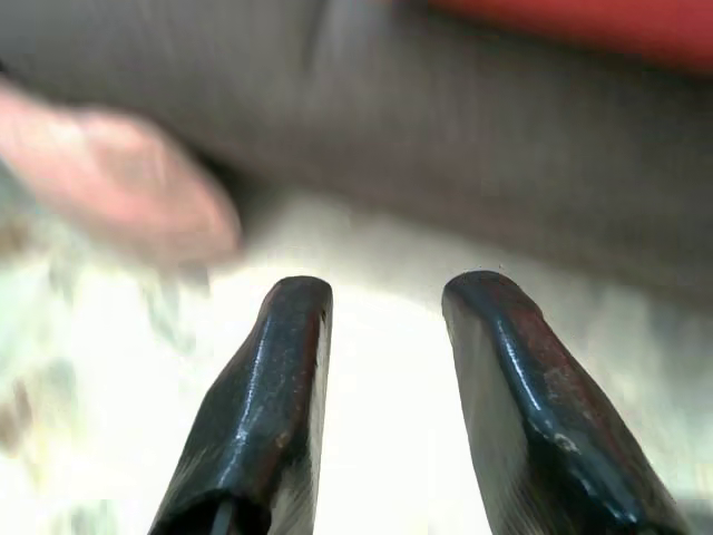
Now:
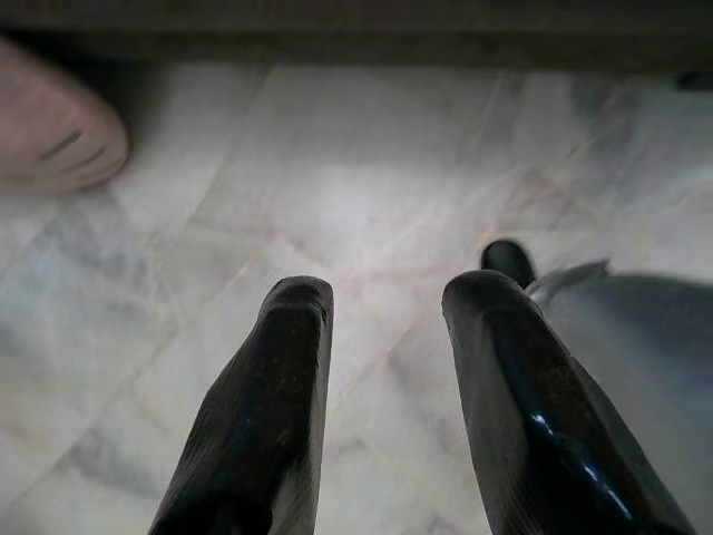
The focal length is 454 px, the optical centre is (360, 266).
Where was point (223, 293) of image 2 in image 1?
hidden
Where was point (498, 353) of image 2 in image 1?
on the gripper
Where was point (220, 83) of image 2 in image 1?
[332, 213]
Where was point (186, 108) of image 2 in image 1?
[297, 226]
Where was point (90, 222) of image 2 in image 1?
[181, 295]
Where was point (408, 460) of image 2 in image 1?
out of view
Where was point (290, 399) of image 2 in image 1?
on the gripper
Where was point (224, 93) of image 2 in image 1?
[334, 222]
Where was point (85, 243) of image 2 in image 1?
[169, 312]
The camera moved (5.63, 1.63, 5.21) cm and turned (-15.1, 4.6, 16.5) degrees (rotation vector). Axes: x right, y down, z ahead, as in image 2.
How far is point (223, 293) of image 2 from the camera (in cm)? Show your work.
Same point in image 1: hidden, so can't triangulate
Estimated depth ≈ 71.8 cm
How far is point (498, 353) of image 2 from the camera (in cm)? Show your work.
Same point in image 1: it moves with the camera, so can't triangulate
Estimated depth ≈ 6.7 cm
